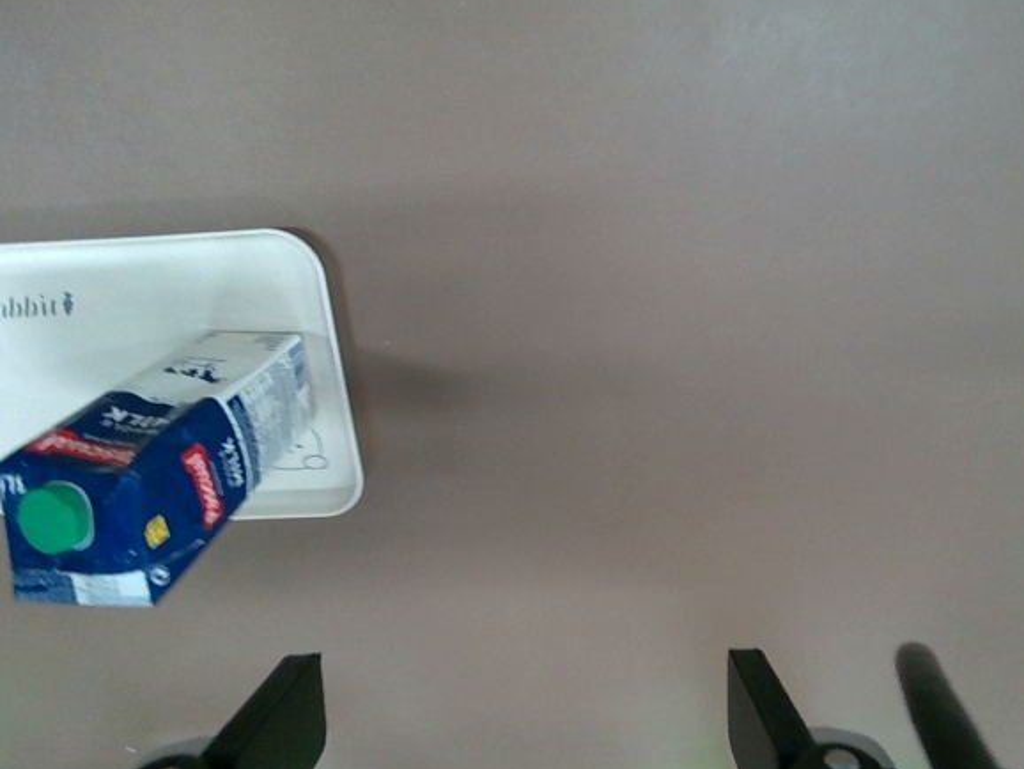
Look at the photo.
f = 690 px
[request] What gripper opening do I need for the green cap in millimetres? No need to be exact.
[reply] 34
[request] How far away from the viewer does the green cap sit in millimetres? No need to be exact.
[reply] 308
